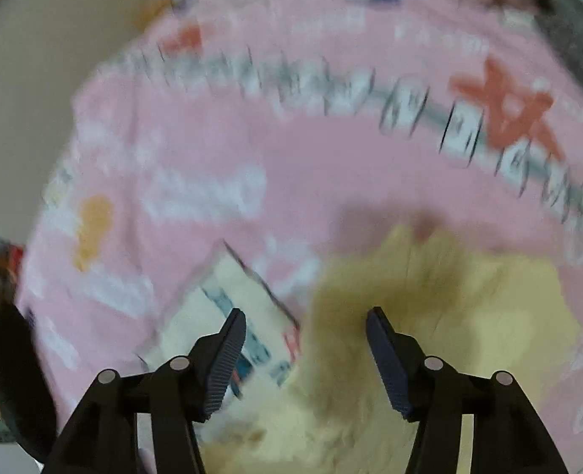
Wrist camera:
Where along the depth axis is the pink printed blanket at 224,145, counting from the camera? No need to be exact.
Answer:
279 millimetres
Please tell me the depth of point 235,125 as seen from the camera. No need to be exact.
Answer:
283 millimetres
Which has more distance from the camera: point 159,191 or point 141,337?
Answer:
Point 159,191
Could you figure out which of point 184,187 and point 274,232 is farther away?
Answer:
Point 184,187
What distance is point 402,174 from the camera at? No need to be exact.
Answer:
215 millimetres
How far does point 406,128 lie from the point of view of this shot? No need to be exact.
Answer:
225 millimetres
